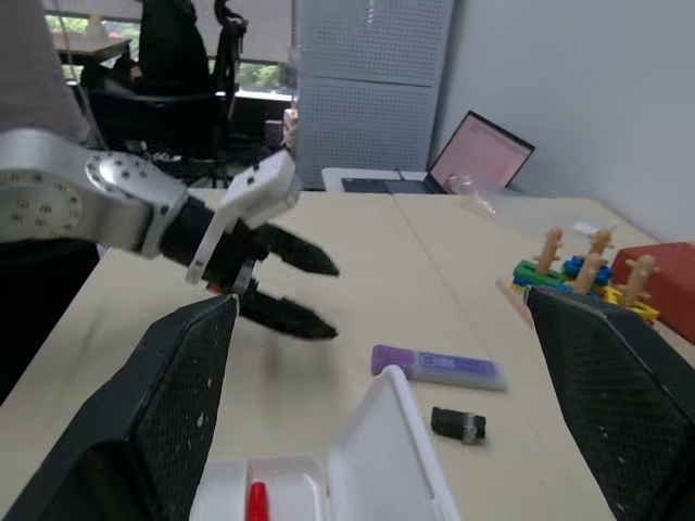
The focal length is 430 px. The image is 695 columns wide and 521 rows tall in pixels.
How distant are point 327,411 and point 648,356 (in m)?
0.286

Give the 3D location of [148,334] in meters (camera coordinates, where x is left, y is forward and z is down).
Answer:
(0.034, 0.074, 0.013)

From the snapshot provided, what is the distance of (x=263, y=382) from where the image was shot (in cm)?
34.7

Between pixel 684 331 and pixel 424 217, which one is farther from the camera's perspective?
pixel 424 217

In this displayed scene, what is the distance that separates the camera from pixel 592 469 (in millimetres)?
78

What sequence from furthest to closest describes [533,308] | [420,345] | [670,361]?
[420,345]
[533,308]
[670,361]

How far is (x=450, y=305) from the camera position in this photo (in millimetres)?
470

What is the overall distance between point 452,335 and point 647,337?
14.36 inches

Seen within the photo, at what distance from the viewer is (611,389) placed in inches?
2.80

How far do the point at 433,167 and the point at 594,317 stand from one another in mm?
1272

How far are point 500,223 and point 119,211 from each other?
0.564m

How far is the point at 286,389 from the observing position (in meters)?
0.343

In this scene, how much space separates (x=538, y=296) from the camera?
0.324 feet

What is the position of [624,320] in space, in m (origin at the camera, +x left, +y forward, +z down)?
(-0.049, 0.073, 0.010)

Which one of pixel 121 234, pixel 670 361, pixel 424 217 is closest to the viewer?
pixel 670 361

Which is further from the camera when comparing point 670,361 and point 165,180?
point 165,180

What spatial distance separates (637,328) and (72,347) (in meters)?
0.415

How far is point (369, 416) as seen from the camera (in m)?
0.250

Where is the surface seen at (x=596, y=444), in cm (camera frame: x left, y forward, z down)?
(-4.6, 7.6, 3.3)

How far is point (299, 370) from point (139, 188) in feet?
0.617

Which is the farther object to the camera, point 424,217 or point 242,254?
point 424,217

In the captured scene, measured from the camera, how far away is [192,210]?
31.3 cm

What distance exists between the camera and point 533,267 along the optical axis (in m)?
0.496
